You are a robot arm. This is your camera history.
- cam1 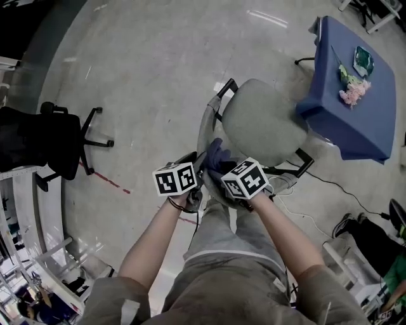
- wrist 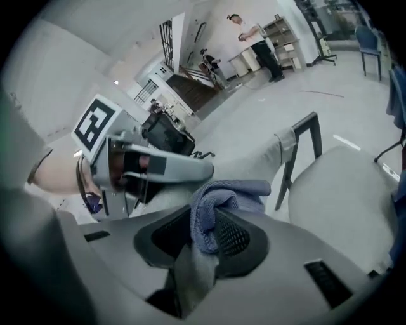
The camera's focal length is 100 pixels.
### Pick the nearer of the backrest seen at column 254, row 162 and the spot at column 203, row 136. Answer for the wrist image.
backrest seen at column 254, row 162

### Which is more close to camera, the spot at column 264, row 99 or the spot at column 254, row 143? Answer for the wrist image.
spot at column 254, row 143

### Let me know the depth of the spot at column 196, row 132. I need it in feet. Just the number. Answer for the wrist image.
7.3

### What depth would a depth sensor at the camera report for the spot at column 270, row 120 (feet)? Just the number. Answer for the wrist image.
3.6

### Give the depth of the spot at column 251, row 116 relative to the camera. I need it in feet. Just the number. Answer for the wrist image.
4.7

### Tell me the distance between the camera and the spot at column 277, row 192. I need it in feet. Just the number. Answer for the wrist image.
2.1

